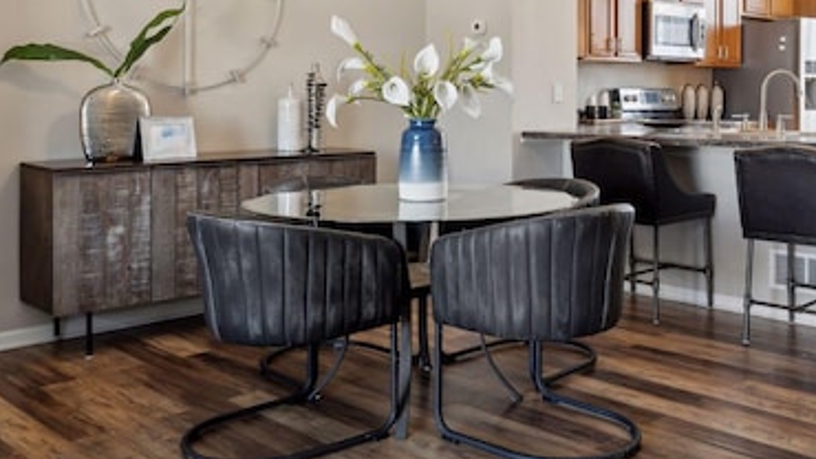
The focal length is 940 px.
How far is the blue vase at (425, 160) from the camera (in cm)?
324.0
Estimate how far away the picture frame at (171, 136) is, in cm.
418.8
